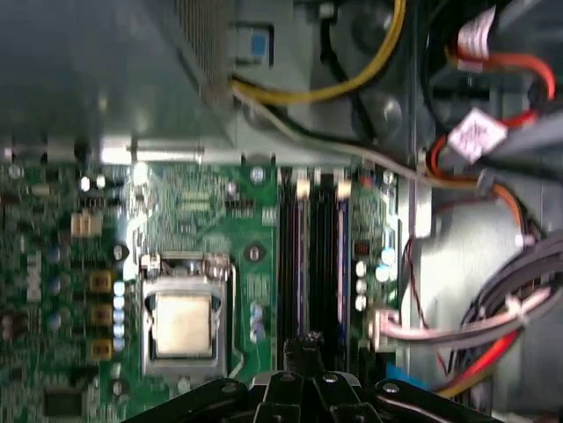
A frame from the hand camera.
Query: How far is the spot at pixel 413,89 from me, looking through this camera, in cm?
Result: 20.3 cm from the camera.
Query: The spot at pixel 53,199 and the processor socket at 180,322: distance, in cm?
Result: I get 9.7 cm.
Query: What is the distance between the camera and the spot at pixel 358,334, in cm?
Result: It's 18.8 cm away.
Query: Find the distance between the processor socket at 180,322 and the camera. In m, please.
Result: About 0.187 m.
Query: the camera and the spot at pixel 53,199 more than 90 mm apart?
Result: Yep
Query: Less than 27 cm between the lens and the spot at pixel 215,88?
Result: Yep
